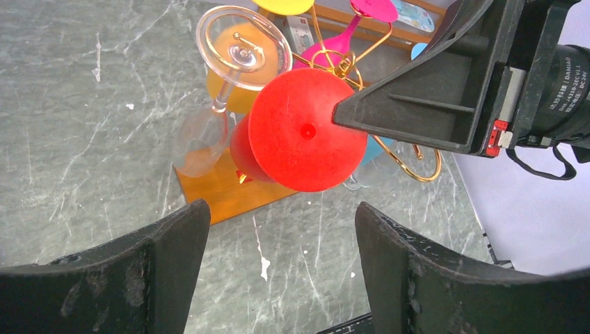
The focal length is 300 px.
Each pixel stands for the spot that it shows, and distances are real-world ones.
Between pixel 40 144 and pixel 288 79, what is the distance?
450mm

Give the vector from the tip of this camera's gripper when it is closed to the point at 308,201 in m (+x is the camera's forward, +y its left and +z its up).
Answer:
(0.438, -0.034, -0.046)

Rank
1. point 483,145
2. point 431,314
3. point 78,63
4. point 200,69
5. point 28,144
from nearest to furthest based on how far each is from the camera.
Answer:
point 431,314 → point 483,145 → point 28,144 → point 78,63 → point 200,69

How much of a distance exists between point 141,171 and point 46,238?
149 millimetres

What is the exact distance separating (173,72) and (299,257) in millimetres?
418

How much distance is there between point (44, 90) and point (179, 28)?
0.874 ft

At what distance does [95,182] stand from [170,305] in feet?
1.42

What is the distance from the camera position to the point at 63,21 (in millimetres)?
513

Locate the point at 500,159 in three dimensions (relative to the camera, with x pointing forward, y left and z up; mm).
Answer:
(766, -532, 24)

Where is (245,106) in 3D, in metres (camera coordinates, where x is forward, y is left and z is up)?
(0.384, 0.062, 0.080)

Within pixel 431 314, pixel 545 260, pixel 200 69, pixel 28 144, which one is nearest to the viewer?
pixel 431 314

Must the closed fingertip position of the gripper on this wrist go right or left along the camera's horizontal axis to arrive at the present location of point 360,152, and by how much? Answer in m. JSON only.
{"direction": "right", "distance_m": 0.047}

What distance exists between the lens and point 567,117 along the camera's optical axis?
0.17m

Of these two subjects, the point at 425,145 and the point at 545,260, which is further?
the point at 545,260

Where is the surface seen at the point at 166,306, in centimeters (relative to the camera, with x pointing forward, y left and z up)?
(9.8, 4.2, -4.5)

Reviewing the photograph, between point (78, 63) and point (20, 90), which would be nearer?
point (20, 90)

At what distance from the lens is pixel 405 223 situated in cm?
67.1

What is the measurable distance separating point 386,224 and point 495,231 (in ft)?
2.84

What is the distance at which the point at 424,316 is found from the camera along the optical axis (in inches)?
2.79

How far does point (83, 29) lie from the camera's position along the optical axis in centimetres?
52.2

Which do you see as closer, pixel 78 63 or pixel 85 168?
pixel 85 168

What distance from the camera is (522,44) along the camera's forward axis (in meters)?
0.17

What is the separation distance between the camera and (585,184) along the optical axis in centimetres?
62.5

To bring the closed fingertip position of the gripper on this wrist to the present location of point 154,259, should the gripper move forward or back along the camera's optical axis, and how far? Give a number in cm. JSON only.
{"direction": "back", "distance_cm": 6.0}

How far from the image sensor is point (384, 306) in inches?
3.95

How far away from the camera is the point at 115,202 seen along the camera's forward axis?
1.472 feet

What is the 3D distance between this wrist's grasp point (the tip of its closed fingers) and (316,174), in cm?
4.1
